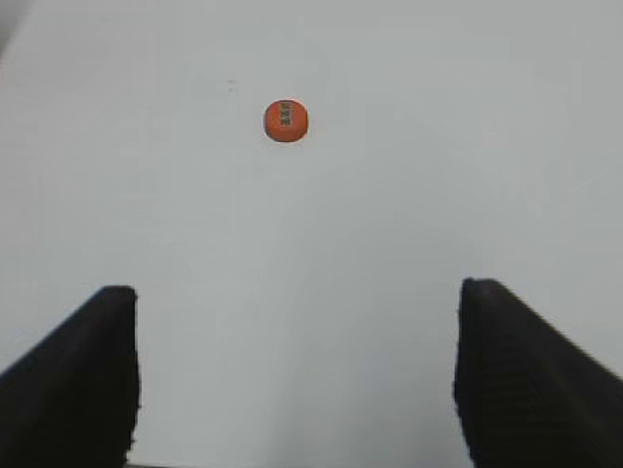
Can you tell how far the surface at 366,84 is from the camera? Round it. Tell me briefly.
Depth: 19 inches.
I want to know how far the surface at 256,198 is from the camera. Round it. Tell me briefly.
Approximately 17 inches.
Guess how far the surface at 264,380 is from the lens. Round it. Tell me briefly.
About 14 inches.
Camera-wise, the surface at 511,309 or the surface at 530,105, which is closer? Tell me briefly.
Closer: the surface at 511,309
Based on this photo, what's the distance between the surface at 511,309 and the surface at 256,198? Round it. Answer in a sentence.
They're about 13 inches apart.
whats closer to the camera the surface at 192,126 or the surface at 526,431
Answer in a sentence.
The surface at 526,431 is in front.
